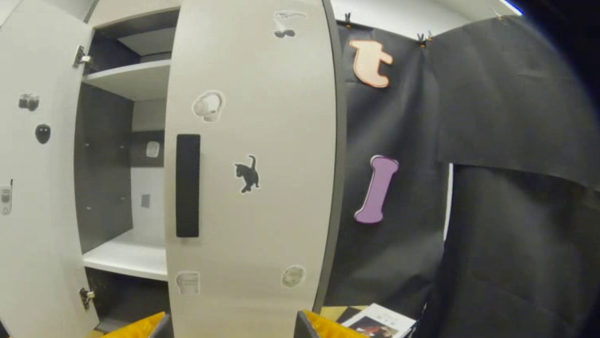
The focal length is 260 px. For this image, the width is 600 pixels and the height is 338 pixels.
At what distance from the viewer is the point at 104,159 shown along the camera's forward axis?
48.9cm

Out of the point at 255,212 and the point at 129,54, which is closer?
the point at 255,212

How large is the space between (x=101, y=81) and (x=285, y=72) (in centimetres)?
40.4

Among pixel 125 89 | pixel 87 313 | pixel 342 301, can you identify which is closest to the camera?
pixel 87 313

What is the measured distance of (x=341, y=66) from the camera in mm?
406

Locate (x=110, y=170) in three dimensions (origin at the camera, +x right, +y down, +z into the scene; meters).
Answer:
(-0.470, -0.017, 0.521)

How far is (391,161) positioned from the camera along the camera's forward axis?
99.8 cm

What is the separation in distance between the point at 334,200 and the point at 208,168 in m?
0.201

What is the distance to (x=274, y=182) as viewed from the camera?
37.5 cm

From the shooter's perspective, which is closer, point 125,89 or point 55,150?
point 55,150

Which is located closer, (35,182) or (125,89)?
(35,182)

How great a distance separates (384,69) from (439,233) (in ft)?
2.699

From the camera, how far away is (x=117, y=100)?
1.763 ft

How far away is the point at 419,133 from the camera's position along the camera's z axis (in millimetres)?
1016

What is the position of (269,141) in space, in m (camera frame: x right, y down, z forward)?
(-0.043, -0.046, 0.375)

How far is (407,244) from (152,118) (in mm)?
1105

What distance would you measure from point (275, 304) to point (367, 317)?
417 mm

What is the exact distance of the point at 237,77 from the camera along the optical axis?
352mm

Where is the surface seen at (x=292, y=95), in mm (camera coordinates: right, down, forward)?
(-7, -129, 384)

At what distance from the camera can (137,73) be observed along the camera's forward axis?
0.422 meters

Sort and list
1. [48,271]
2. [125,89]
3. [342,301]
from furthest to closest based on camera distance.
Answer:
[342,301] > [125,89] > [48,271]

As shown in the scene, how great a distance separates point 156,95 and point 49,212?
459 mm

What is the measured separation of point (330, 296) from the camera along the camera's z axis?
0.966 meters
